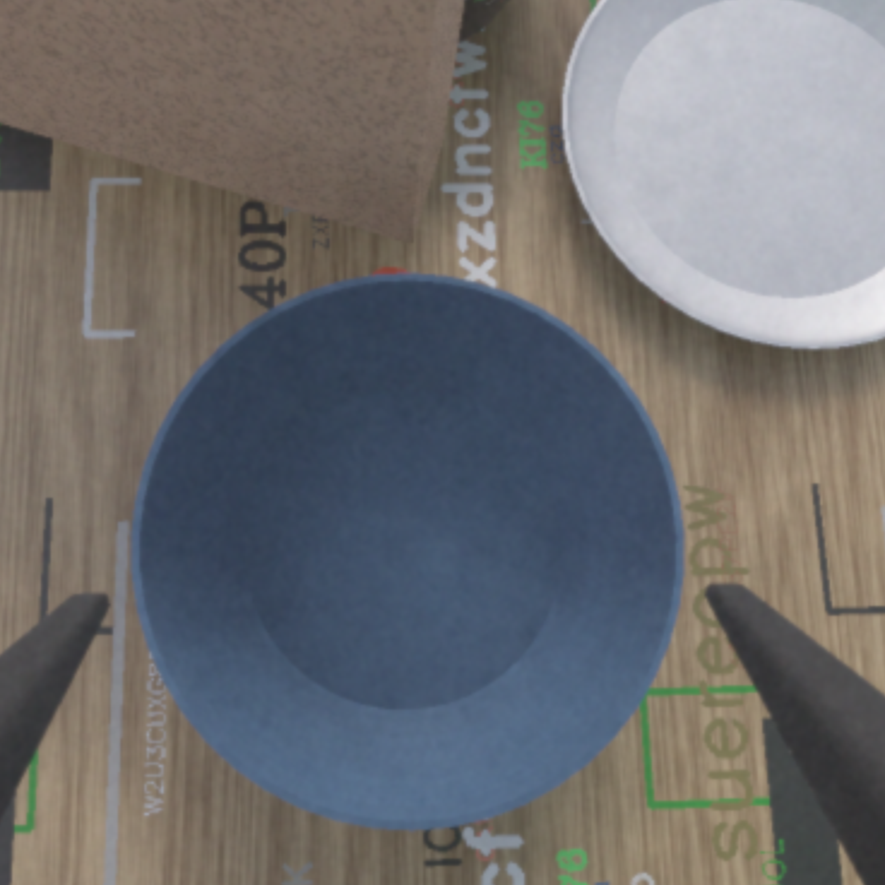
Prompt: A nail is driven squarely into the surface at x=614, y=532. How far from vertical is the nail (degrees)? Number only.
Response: 65

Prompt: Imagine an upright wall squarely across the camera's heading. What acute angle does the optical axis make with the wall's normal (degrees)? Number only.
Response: 78

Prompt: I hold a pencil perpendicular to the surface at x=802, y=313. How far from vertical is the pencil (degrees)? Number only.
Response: 21

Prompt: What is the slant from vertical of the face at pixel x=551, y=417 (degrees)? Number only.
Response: 29

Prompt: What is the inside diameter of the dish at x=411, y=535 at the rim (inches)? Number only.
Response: 4.6

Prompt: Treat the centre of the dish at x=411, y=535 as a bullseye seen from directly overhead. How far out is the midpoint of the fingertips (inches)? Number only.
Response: 0.5

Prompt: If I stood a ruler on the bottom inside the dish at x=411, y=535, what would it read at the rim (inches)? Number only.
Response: 1.7

